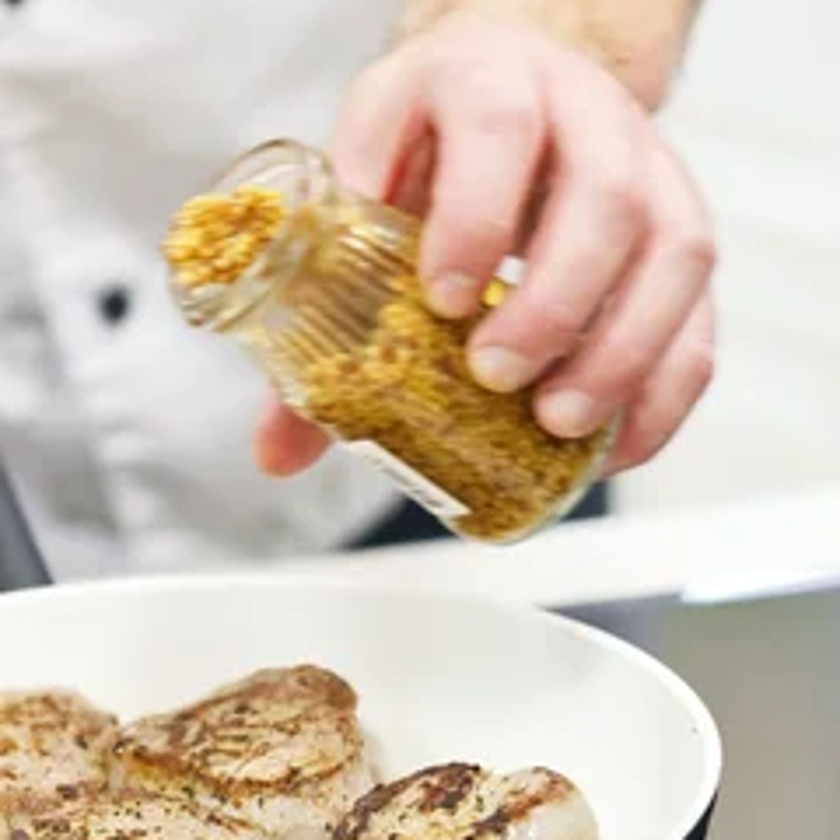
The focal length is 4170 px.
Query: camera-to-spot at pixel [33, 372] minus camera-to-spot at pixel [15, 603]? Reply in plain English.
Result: by 10.9 in
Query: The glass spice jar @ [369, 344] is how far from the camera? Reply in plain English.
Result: Depth: 40.4 in.
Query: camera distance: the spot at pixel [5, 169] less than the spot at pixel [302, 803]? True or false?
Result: false
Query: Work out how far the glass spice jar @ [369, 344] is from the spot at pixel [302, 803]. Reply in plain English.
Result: The distance is about 4.5 in.
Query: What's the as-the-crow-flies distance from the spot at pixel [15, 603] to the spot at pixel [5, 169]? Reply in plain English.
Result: Close to 10.4 in.
